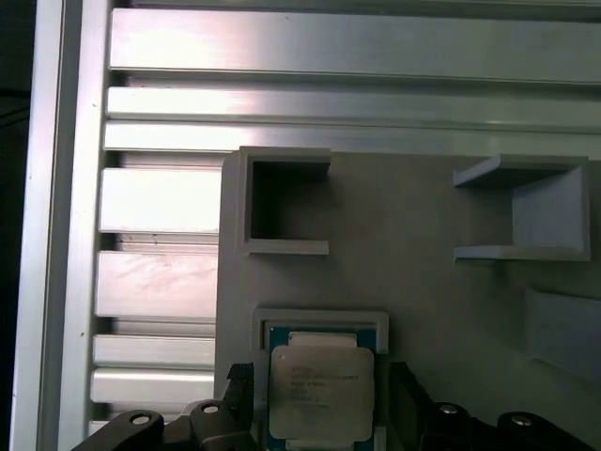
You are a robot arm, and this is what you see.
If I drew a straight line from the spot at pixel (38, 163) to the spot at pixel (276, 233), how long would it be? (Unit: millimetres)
121 millimetres
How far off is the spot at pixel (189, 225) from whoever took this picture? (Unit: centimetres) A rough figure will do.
18 centimetres
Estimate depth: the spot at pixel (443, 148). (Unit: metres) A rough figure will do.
0.18 metres
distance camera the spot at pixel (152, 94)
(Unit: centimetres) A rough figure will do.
18 centimetres
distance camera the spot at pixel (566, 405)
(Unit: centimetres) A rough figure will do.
17 centimetres
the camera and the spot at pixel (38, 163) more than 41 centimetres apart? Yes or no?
No
